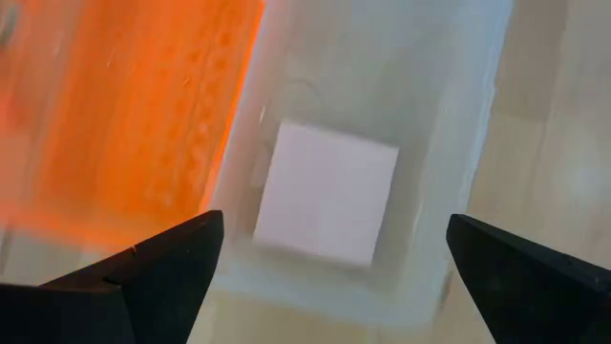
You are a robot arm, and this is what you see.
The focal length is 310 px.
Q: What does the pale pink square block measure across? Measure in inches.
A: about 3.1 inches
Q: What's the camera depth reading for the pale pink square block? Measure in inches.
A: about 7.8 inches
